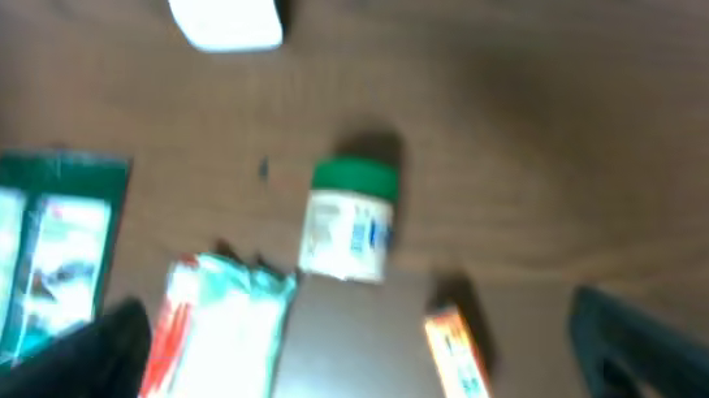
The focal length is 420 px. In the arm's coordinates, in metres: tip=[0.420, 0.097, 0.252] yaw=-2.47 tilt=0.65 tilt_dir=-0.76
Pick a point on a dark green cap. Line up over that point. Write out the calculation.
Dark green cap: at (346, 173)
Going straight down, the gripper lands at: (384, 280)
Error right in the image ≈ -0.024 m
Error up in the image ≈ 0.076 m
Image right, in the arm's axes = (cos(yaw), sin(yaw)) = (cos(-2.47), sin(-2.47)) = (-0.783, -0.622)
Image up, in the arm's axes = (-sin(yaw), cos(yaw)) = (0.622, -0.783)
Move = error right · image right + error up · image up = -0.024 · (-0.783, -0.622) + 0.076 · (0.622, -0.783) = (0.066, -0.045) m
Target = tip + move = (0.420, 0.097) + (0.066, -0.045) = (0.486, 0.052) m
Distance to move = √(0.066² + (-0.045)²) = 0.080 m
Lined up already (within 0.02 m)? 0.080 ≥ 0.02, so no
